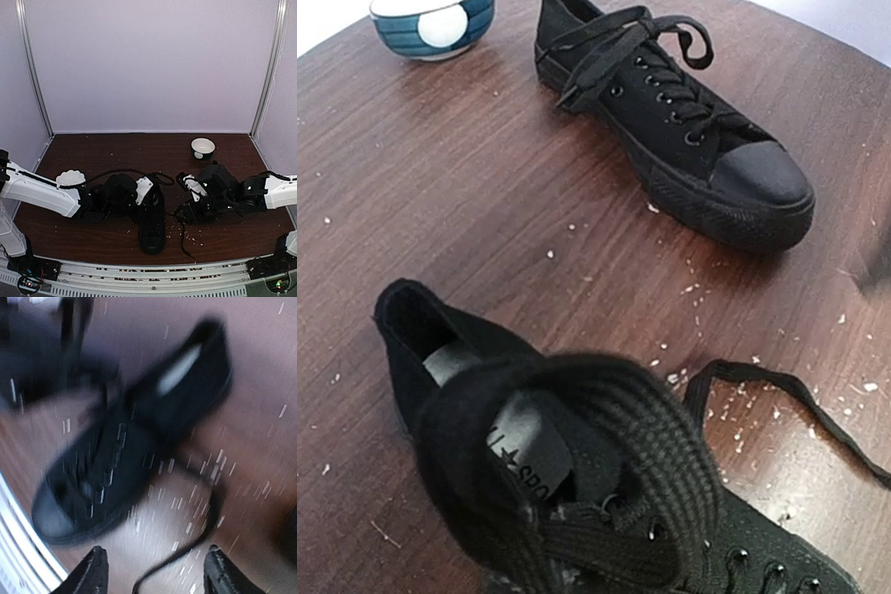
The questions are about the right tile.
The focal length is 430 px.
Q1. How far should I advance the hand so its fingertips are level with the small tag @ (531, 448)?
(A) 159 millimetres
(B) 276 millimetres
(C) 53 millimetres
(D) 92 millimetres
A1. C

